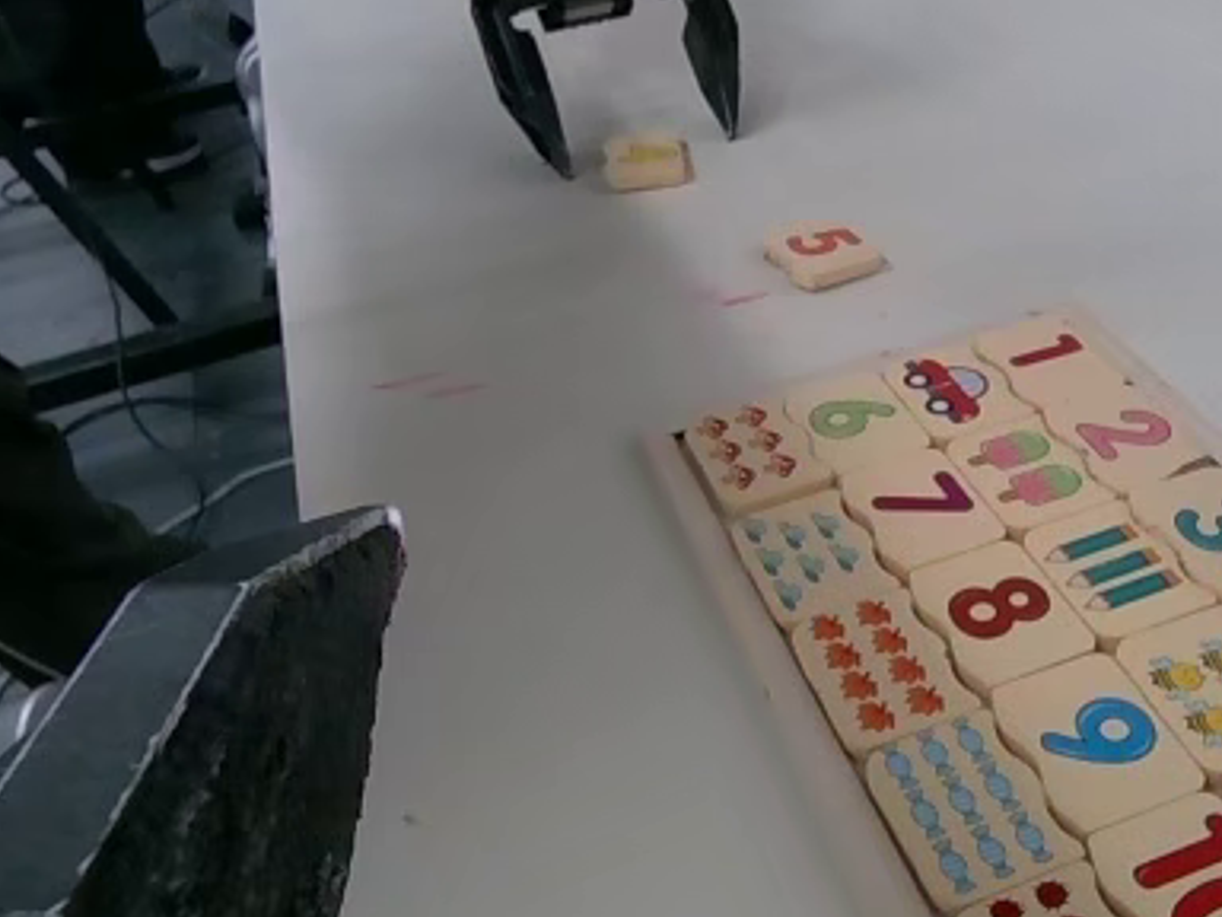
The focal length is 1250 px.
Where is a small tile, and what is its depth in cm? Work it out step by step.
Pixel: (962, 807)
Opposite edges: (926, 729), (1010, 883)
Apparent size = √((1010 − 926)² + (883 − 729)²) = 175 px
True size ≈ 3.3 cm
Distance from the camera = focal length × true size / apparent size = 1250 × 3.3 / 175 = 23.6 cm
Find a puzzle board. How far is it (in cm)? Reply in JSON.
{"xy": [1013, 635], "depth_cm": 25.3}
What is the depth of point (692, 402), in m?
0.334
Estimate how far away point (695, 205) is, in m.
0.419
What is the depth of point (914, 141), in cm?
43.6
